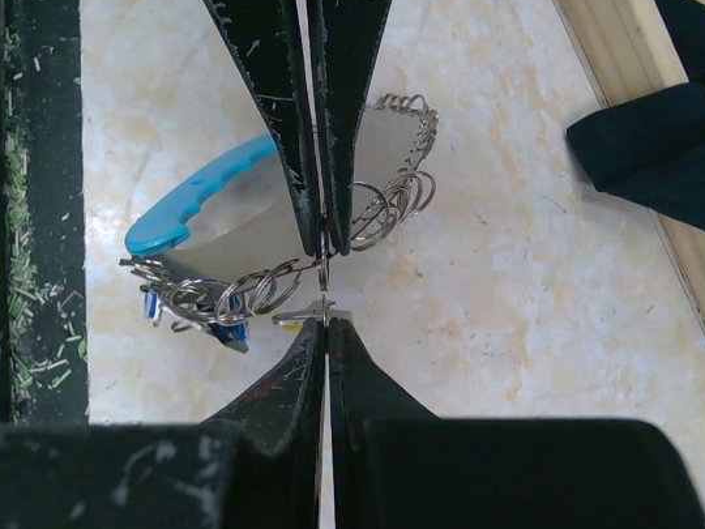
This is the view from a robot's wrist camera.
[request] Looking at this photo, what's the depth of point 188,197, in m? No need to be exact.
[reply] Approximately 0.23 m.
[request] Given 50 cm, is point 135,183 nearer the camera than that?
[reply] Yes.
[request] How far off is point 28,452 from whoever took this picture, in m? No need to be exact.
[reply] Maybe 0.04 m.
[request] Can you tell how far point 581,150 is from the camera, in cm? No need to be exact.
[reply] 32 cm.
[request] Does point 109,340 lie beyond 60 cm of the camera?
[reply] No.
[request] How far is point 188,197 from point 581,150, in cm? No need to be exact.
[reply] Looks like 24 cm.
